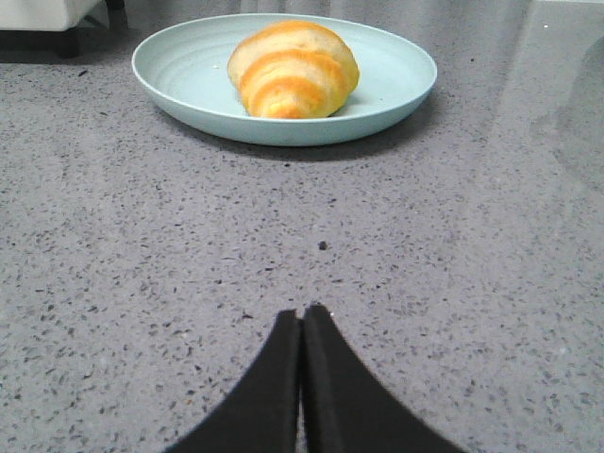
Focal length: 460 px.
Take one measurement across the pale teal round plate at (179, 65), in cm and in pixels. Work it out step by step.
True span ≈ 19.1 cm
Opposite edges: (136, 75), (432, 84)
Span in pixels = √((432 - 136)² + (84 - 75)²) = 296 px
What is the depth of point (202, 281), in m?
0.184
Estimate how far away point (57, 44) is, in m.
0.358
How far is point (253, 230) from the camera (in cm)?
21.1
